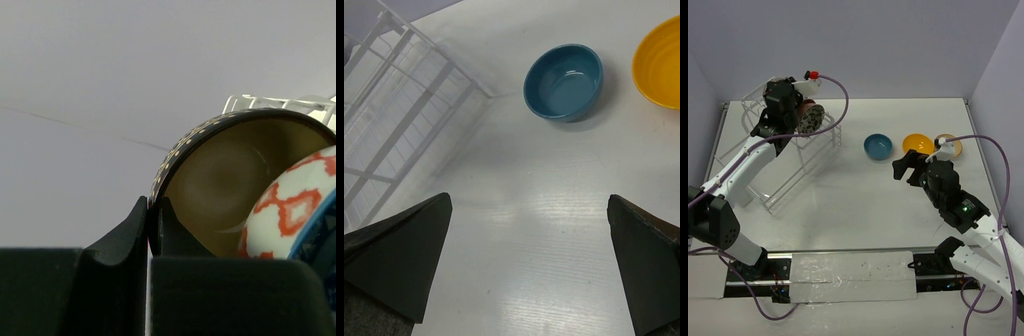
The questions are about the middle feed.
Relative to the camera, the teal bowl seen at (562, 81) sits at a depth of 419 millimetres.
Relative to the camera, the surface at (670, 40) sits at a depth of 324 millimetres.
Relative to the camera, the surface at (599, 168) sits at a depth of 360 millimetres.
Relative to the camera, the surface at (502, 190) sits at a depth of 429 millimetres.
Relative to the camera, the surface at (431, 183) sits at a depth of 513 millimetres.
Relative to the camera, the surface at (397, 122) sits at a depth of 619 millimetres.
